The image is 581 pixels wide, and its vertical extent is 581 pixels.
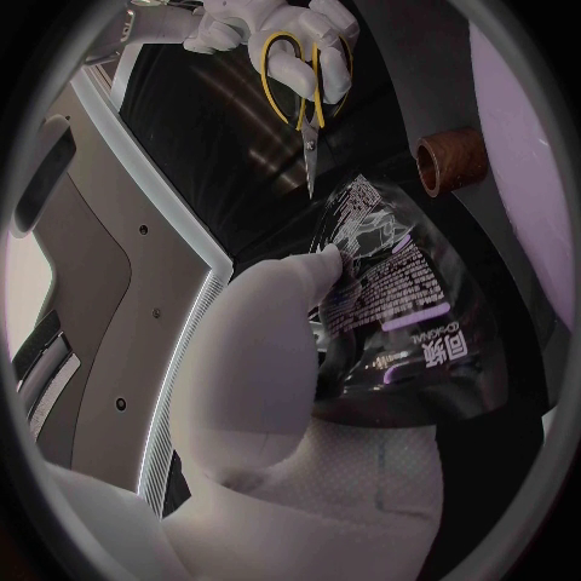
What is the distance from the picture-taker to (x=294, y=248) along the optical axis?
1116mm

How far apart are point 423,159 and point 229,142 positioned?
1.18 metres

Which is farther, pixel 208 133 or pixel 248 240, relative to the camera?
pixel 248 240

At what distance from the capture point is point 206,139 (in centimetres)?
90.6

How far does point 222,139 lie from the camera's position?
0.91m

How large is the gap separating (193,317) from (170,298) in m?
0.23

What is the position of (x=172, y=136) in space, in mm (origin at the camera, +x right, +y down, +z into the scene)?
(-925, -954, 855)

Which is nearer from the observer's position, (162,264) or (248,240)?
(162,264)

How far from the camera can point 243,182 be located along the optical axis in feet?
3.66

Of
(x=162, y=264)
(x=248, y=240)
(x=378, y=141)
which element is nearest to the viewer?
(x=378, y=141)

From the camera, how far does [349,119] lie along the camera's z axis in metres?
0.76

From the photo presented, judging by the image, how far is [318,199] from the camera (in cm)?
110.0

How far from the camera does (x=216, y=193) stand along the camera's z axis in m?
1.19

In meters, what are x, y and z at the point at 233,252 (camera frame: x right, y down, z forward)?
(-0.600, -0.310, 1.579)

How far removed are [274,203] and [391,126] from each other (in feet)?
3.09

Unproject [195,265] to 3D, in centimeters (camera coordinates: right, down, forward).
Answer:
(-85.3, -17.7, 129.6)

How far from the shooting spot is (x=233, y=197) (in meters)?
1.21

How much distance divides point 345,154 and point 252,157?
0.63m

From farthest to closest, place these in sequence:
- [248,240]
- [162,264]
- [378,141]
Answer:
[248,240] → [162,264] → [378,141]

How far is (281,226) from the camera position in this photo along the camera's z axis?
4.301 feet

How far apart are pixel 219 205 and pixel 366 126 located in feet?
3.95

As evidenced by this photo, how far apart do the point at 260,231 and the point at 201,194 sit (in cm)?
59.3

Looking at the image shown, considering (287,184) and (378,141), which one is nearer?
(378,141)
